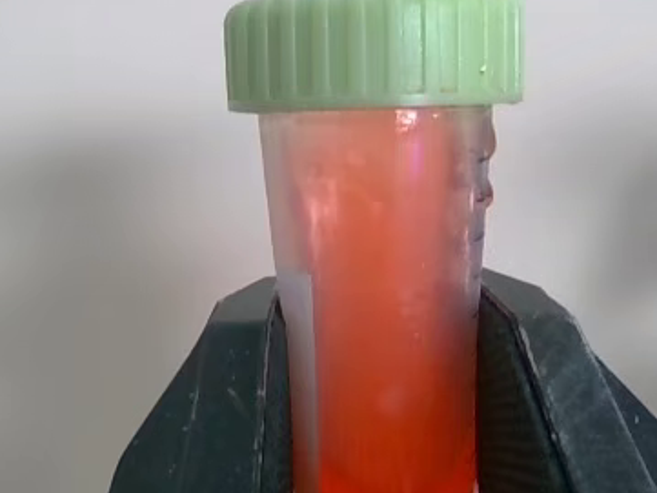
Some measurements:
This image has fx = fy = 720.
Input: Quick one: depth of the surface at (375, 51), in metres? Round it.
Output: 0.07 metres
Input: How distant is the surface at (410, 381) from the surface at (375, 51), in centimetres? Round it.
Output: 4 centimetres
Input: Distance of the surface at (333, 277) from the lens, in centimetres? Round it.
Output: 8 centimetres
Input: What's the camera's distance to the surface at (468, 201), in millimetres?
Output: 80 millimetres
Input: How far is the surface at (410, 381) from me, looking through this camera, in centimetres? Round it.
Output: 8 centimetres
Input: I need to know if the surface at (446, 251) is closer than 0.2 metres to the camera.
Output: yes
